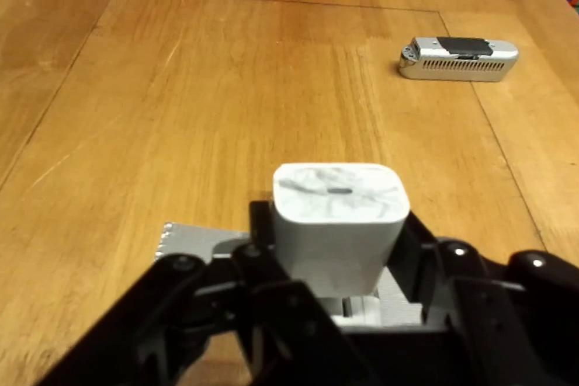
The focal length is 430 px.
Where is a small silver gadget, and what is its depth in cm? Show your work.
Position in the image: (445, 57)
Endpoints: (400, 57), (516, 61)
Size in pixels = √((516 - 400)² + (61 - 57)²) = 116 px
True size ≈ 8.8 cm
Depth = focal length · true size / size in pixels = 430 · 8.8 / 116 = 32.6 cm
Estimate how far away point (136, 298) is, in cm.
10.0
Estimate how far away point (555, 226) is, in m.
0.251
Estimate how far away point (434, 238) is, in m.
0.142
